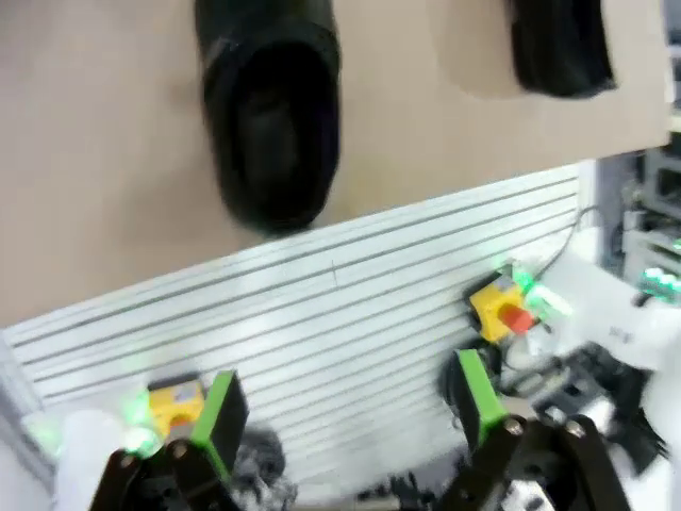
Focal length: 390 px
I want to know how far the surface at [576, 444] is from the camera. (Unit: inches) 3.2 in.
Is it the surface at [294, 15] or the surface at [478, 111] that's farther from the camera? The surface at [478, 111].
Judging by depth only, is the surface at [566, 193] nearer to the viewer than the surface at [626, 223]? True or false? True.
whats closer to the camera the surface at [86, 216] or the surface at [408, 416] The surface at [86, 216].
Distance from the surface at [86, 216] to the surface at [626, 223], in inches? 100.7 in.
If I drew a straight line from the surface at [576, 444] to the surface at [408, 416], how long would it be, in inches? 24.8 in.
How far is the surface at [566, 193] away from the surface at [294, 15], in inches? 23.7 in.
